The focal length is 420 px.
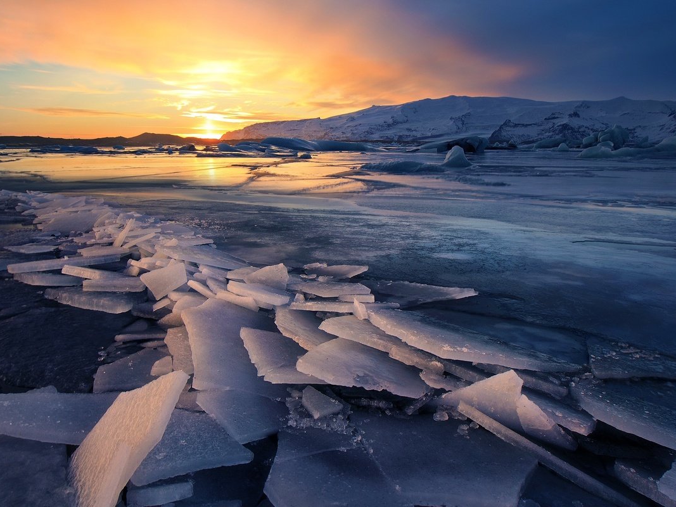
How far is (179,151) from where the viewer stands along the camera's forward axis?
25.5 meters

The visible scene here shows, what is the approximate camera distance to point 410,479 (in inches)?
33.3

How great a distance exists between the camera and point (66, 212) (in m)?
3.76

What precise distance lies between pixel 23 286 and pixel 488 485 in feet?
7.27

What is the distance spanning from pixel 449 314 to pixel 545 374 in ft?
1.60

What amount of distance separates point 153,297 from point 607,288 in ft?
6.59

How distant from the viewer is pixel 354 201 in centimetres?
488

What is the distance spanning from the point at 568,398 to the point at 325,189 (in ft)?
17.7

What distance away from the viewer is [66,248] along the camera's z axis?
2.74m

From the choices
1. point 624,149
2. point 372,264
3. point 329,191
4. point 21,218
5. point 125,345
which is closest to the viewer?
point 125,345

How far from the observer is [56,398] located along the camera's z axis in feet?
3.53

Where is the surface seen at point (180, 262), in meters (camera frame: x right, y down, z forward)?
(-0.75, 0.04, 2.05)

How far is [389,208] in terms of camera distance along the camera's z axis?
4.27 meters

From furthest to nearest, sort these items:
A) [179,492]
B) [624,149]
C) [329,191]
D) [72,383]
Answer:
1. [624,149]
2. [329,191]
3. [72,383]
4. [179,492]

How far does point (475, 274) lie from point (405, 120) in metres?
74.3

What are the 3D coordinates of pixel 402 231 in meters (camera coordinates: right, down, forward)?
(0.49, -0.16, 3.10)

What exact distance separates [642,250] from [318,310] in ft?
6.86

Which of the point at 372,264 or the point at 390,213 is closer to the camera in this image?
the point at 372,264

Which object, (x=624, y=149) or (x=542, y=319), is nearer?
(x=542, y=319)

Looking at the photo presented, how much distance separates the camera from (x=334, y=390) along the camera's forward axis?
1155mm

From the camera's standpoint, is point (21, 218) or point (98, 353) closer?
point (98, 353)

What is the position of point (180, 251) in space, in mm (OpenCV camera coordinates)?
(-808, -9, 2202)

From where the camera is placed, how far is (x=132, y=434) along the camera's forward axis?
33.3 inches
